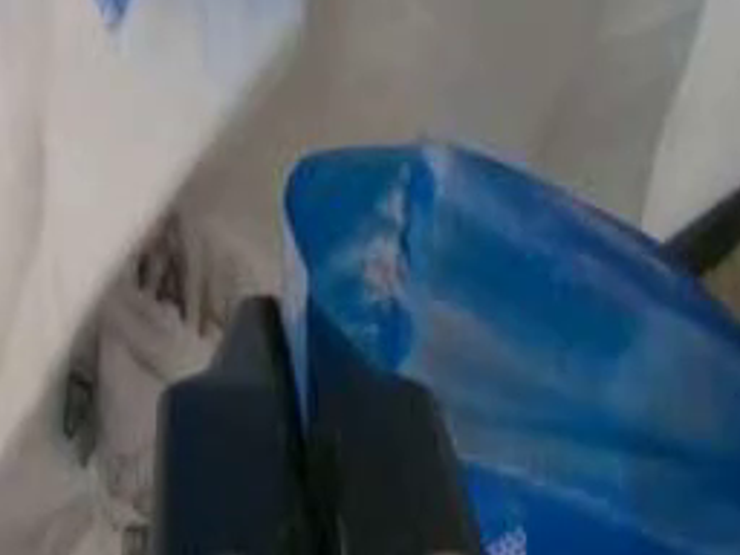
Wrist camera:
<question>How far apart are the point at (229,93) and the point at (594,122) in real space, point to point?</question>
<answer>Approximately 206 mm.</answer>
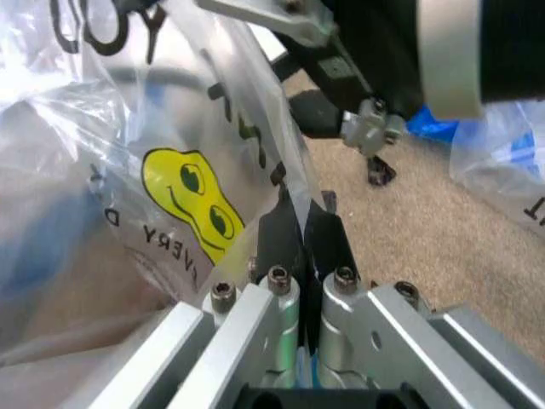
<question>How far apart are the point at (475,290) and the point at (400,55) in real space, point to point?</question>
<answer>Approximately 384 mm.</answer>
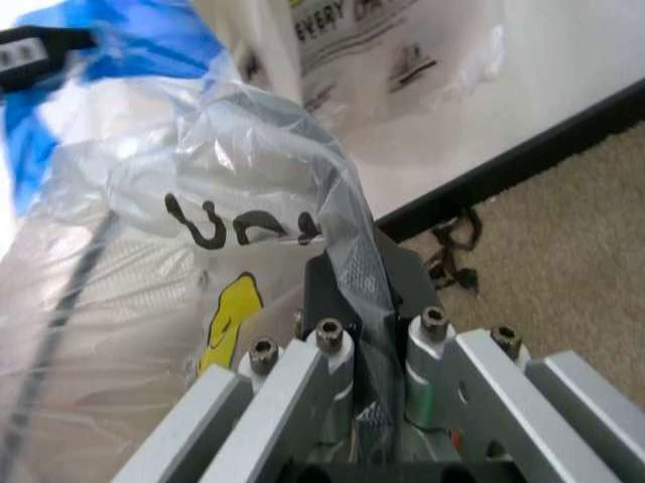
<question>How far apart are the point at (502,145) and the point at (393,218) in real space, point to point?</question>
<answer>Approximately 165 mm.</answer>
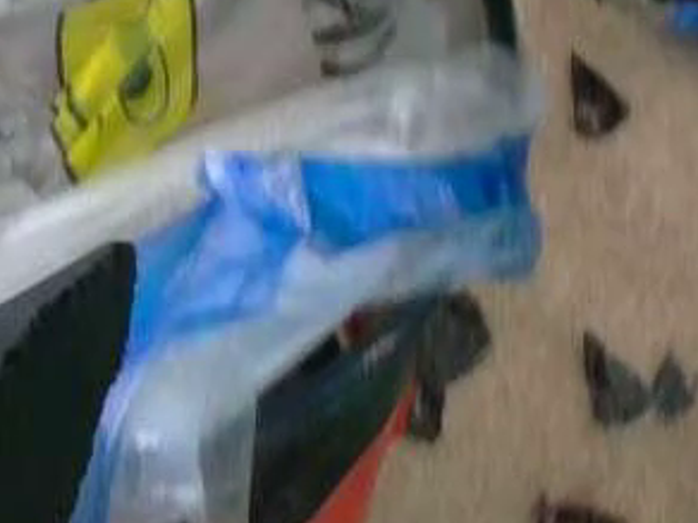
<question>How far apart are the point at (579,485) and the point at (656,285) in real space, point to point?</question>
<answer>Approximately 144 mm.</answer>
